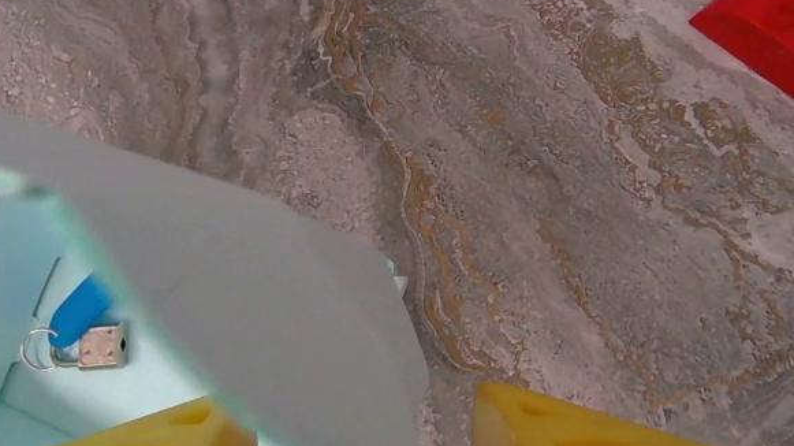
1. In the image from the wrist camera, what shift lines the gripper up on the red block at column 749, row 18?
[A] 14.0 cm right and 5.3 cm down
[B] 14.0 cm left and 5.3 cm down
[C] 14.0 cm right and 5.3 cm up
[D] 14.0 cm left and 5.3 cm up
C
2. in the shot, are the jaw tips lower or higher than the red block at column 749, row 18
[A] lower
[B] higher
A
